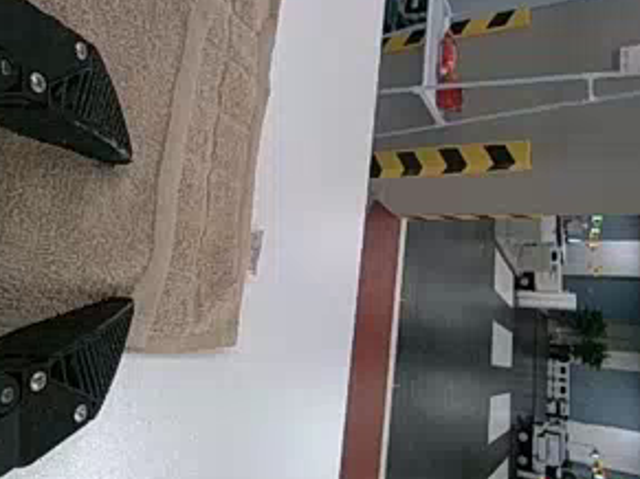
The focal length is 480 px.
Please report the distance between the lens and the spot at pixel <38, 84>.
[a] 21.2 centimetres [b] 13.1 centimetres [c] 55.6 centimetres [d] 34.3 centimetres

b

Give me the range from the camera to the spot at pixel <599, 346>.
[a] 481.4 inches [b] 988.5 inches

a

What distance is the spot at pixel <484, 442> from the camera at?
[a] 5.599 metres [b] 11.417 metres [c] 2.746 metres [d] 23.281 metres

a

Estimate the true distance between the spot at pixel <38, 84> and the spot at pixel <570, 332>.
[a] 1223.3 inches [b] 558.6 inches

b

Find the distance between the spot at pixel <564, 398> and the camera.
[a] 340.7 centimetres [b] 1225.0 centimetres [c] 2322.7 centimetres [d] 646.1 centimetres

b

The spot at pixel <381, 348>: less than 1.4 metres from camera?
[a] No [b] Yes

a

